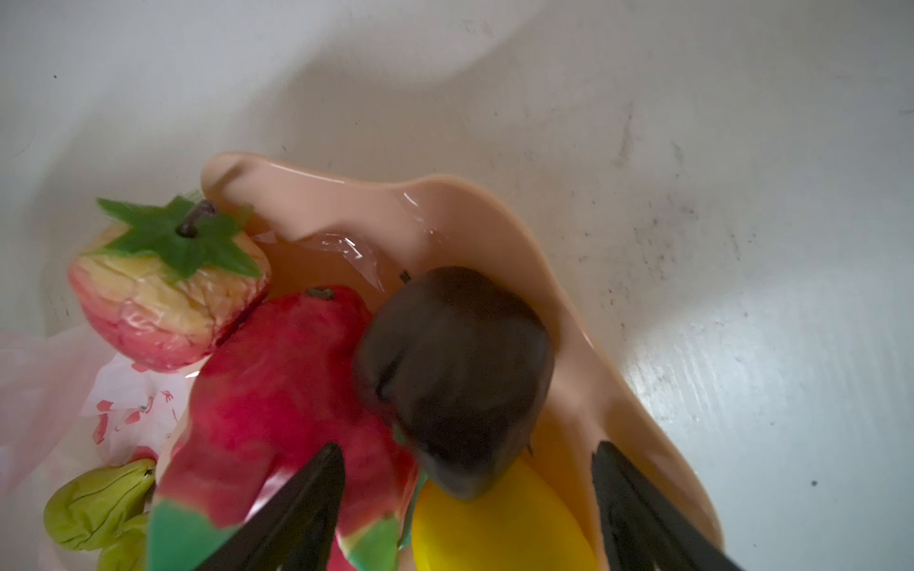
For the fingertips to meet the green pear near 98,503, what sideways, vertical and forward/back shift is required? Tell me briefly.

That's 33.1 centimetres to the left, 21.0 centimetres down and 11.1 centimetres forward.

